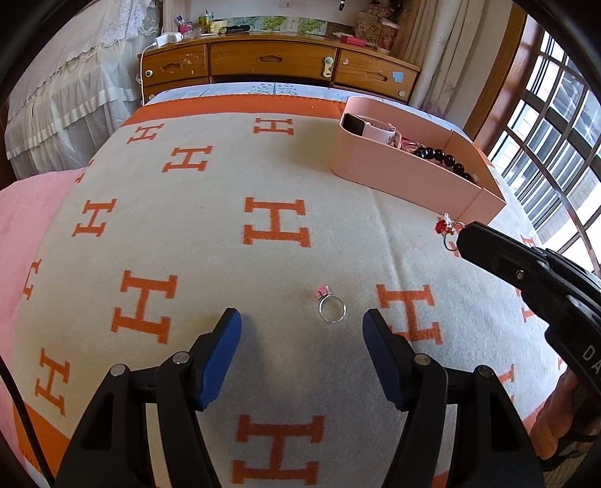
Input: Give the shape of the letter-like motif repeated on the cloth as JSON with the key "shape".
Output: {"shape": "letter H"}
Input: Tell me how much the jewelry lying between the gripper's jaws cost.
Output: I can't tell its price from the photo.
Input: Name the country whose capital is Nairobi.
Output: Nairobi is the capital of Kenya.
Input: farther from camera: the spot at pixel (271, 307) or the spot at pixel (233, 172)?
Output: Between the spot at pixel (271, 307) and the spot at pixel (233, 172), the object deeper in the scene is the spot at pixel (233, 172).
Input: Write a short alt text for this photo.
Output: A black gripper reaches toward a small piece of jewelry on a cream and orange patterned cloth, with a pink box behind it.
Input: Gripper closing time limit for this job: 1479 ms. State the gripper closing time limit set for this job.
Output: 1479 ms
